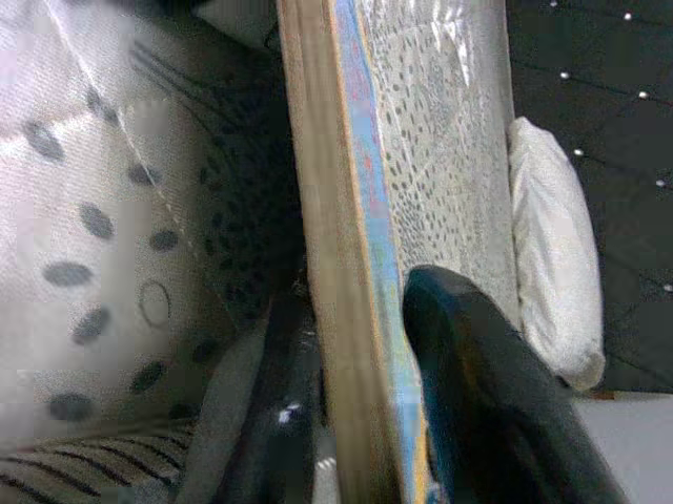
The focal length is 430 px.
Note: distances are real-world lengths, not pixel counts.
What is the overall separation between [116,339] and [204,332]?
2.2 cm

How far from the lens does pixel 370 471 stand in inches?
2.84

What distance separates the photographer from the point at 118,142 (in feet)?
0.29

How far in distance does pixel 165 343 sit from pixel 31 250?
0.107ft

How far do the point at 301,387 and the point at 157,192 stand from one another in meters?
0.06

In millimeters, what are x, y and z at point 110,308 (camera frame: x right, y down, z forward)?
(-46, 11, 86)

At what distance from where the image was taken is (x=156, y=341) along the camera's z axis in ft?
0.30

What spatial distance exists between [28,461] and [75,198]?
0.151 ft

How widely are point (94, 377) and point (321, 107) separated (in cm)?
6.8

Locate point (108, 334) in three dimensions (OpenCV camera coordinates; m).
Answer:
(-0.046, 0.017, 0.085)

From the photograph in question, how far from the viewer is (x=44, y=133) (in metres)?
0.08

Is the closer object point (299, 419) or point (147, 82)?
point (299, 419)

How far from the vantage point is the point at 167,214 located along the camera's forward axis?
3.87 inches

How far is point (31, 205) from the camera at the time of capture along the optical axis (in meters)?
0.07

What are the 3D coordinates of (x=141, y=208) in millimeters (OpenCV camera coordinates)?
(-43, -10, 93)

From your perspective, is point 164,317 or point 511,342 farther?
point 164,317

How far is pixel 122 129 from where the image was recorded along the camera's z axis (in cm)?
9.1

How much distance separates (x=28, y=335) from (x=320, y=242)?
2.10 inches

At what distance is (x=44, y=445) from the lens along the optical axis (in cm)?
7.3

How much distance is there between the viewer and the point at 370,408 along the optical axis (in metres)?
0.07

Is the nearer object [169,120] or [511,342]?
[511,342]
